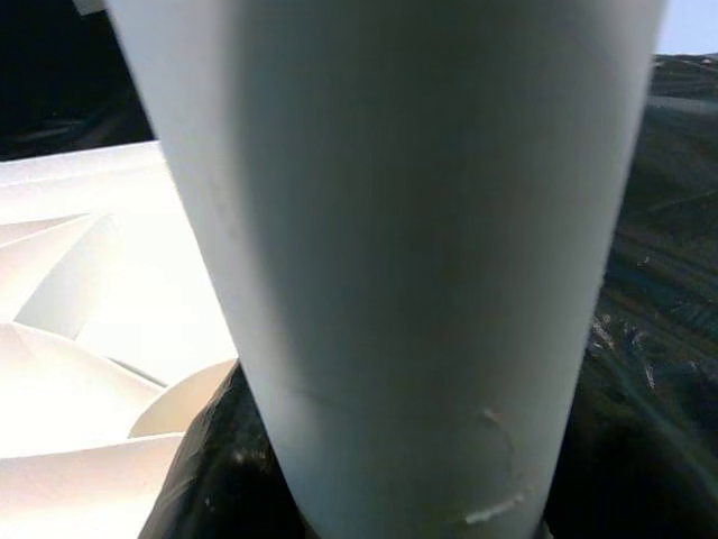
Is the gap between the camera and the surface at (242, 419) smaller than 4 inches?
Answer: Yes
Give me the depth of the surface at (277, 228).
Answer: 1.9 inches
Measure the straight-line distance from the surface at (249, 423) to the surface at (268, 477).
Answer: 0.3 inches
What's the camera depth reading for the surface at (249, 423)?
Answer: 2.4 inches
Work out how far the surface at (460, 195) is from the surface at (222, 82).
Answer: 1.0 inches
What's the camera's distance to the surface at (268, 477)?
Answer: 2.3 inches
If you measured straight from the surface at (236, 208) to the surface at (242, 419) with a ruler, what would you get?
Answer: 1.1 inches
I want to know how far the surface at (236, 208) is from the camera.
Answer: 2.0 inches
